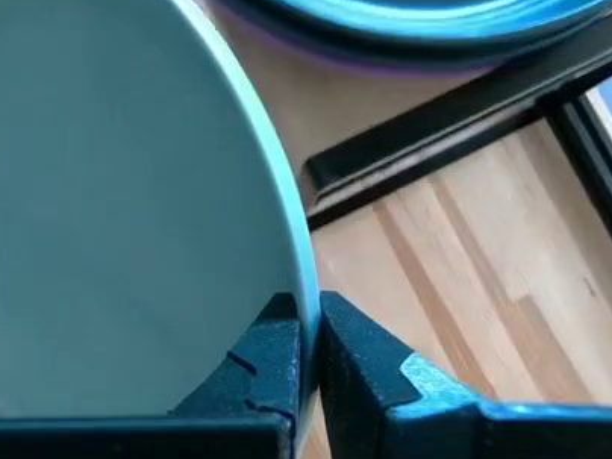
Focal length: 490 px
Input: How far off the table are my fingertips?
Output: 21.7 cm.
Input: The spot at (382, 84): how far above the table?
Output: 16.1 cm.
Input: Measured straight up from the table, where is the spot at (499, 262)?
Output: 0.0 cm.
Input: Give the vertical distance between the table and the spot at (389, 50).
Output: 18.8 cm.
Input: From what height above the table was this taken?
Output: 32.7 cm.
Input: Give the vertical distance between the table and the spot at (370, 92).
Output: 15.8 cm.
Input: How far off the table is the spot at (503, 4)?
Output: 19.2 cm.
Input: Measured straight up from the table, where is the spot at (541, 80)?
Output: 17.9 cm.
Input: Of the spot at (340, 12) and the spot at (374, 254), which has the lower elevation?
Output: The spot at (374, 254).
